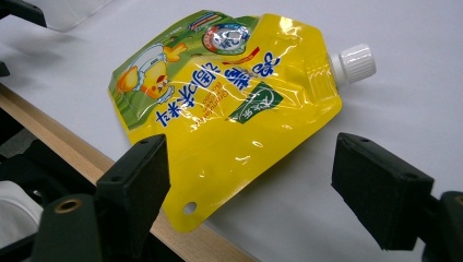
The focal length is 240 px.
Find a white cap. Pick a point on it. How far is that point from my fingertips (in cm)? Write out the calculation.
Where the fingertips would meet: at (249, 149), depth ≈ 11.2 cm
White cap: at (353, 63), depth ≈ 15.6 cm
Ahead = object depth - fingertip depth = 15.6 - 11.2 = 4.4 cm
Right of the fingertips ≈ 7.2 cm
Down from the fingertips ≈ -5.3 cm
Straight-line distance = √(ahead² + right² + down²) = √(4.4² + 7.2² + (-5.3)²) = 10.0 cm
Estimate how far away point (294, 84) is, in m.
0.155
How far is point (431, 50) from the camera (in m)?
0.182
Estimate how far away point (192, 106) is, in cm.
16.6
